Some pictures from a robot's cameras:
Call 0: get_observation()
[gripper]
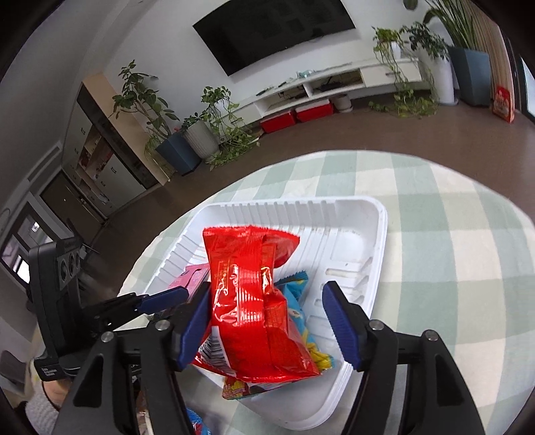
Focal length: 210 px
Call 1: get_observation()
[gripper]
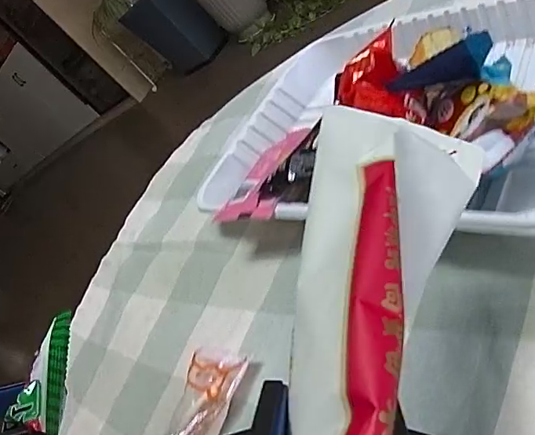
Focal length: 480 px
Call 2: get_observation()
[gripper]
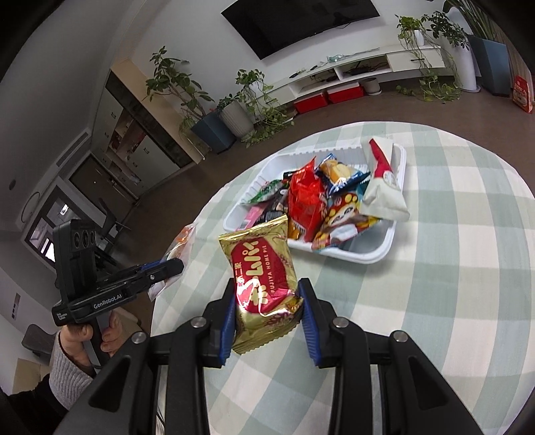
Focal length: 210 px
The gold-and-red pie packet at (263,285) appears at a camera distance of 9 centimetres.
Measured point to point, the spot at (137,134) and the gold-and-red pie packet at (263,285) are 429 centimetres apart.
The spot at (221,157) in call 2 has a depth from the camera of 249 centimetres.
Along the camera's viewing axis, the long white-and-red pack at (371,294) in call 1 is 9 centimetres out.
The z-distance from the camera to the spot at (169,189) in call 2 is 317 centimetres.
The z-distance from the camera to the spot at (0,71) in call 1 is 355 centimetres.
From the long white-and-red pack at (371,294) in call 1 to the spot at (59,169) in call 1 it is 416 centimetres.
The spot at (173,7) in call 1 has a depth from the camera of 244 centimetres.
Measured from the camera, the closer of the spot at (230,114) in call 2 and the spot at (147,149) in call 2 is the spot at (230,114) in call 2.
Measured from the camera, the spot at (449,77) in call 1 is 23 centimetres away.
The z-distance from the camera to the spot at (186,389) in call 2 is 4 centimetres.
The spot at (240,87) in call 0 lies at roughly 176 centimetres from the camera.
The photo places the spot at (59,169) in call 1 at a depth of 382 centimetres.
